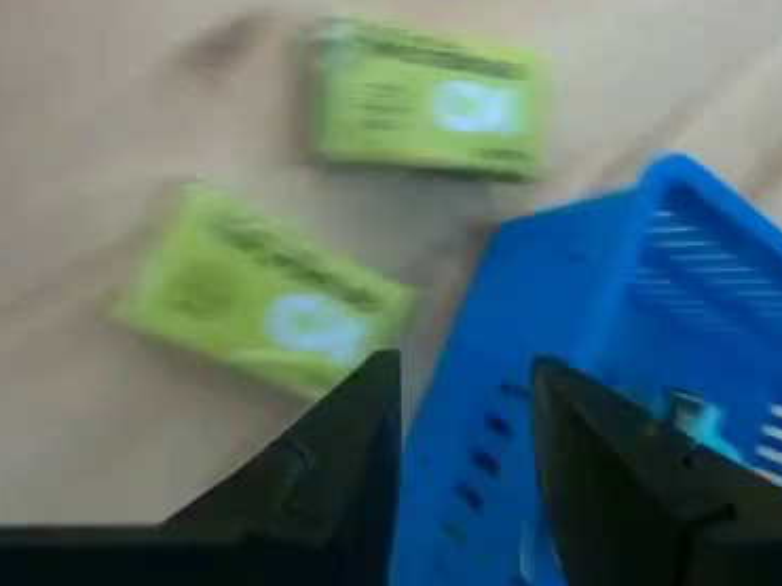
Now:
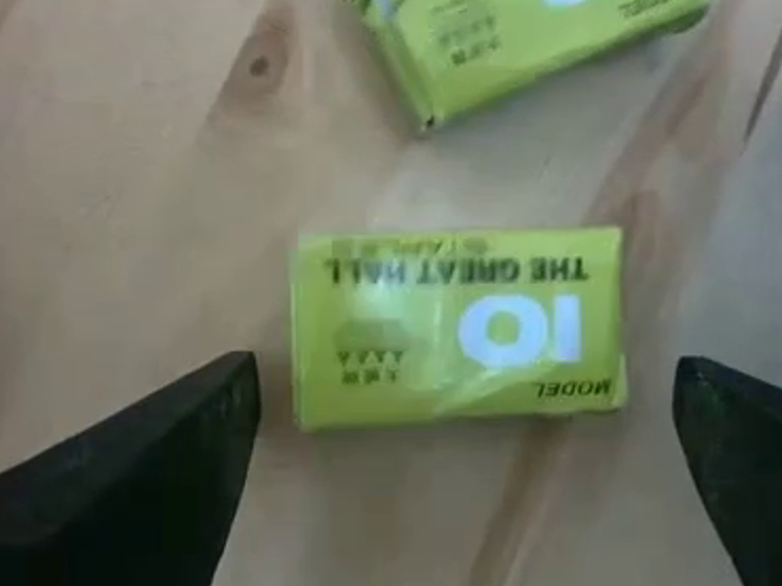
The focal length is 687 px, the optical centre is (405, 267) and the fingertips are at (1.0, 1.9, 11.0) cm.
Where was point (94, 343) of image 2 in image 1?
out of view
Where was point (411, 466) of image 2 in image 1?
[187, 388]
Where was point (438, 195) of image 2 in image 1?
[303, 208]
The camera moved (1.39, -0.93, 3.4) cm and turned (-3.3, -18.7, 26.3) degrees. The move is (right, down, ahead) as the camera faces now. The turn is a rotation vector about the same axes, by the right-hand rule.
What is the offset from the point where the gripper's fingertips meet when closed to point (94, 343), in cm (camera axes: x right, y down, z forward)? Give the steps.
In image 1: out of view, so can't triangulate
Estimated depth ≈ 12.3 cm
Right of the camera = (x - centre x) × depth / focal length = (94 - 405) × 12.3 / 687 = -5.6 cm
Down from the camera = (y - centre y) × depth / focal length = (343 - 267) × 12.3 / 687 = 1.4 cm
Offset = (right, down, depth) - fingertips = (-5.6, 1.4, 12.3) - (1.0, 1.9, 11.0) = (-6.6, -0.5, 1.3) cm
Would the fingertips close on that exact spot? no
